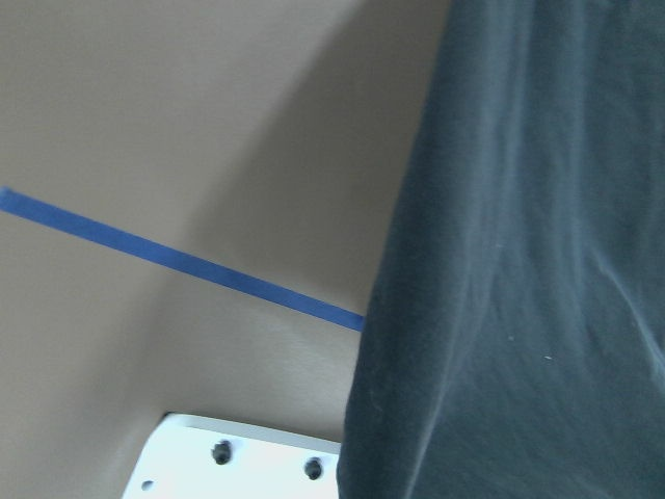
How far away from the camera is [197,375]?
26.6cm

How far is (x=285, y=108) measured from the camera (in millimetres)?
241

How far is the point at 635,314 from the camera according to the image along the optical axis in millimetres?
310

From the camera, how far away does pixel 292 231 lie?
0.859 feet

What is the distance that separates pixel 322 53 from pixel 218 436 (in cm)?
20.9

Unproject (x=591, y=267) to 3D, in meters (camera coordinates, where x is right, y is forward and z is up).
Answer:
(0.161, 0.300, -0.010)

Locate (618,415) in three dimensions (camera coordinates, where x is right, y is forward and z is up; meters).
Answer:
(0.184, 0.311, -0.105)

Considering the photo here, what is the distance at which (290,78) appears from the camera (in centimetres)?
23.8

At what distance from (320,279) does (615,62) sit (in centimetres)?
22.0

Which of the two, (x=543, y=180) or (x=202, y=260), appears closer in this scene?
(x=202, y=260)

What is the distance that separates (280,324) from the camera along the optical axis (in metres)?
0.27

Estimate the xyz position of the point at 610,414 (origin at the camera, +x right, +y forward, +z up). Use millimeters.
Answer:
(178, 309, -104)

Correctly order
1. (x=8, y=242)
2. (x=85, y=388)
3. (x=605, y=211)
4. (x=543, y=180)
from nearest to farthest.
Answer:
(x=8, y=242)
(x=85, y=388)
(x=543, y=180)
(x=605, y=211)

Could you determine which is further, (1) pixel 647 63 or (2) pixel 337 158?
(1) pixel 647 63

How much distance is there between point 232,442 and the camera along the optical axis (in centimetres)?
26.8

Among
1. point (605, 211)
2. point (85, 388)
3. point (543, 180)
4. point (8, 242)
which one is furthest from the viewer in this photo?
point (605, 211)

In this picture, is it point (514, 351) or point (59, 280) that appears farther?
point (514, 351)

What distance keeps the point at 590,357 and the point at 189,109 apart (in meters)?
0.28

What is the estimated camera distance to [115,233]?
0.23 metres

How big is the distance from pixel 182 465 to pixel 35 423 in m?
0.08

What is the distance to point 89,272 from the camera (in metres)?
0.23

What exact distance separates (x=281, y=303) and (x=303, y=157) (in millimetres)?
81

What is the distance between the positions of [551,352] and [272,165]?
20.0 centimetres
